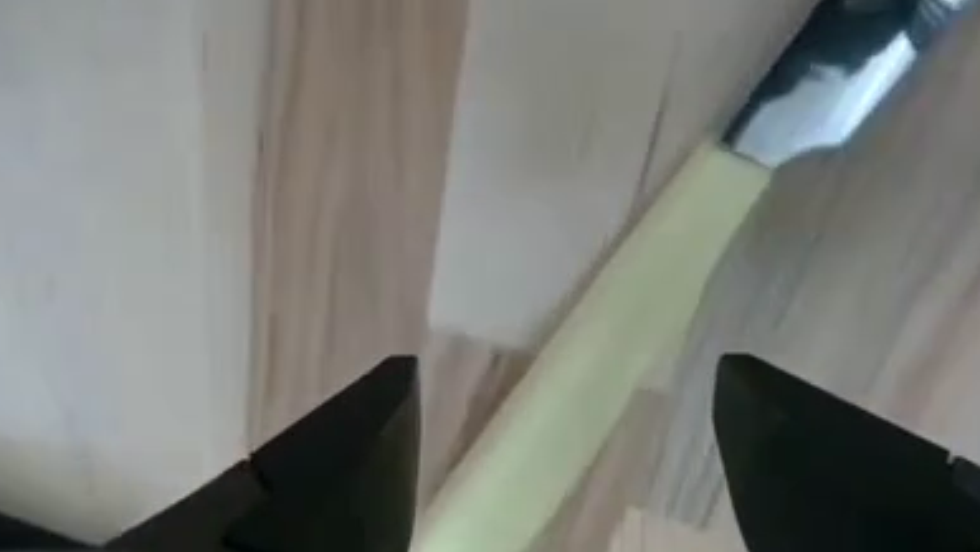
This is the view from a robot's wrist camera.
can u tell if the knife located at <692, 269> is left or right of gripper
Right.
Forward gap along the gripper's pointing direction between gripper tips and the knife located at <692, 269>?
23 mm.
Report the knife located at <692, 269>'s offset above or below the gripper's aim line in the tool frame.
Up: 9 mm.
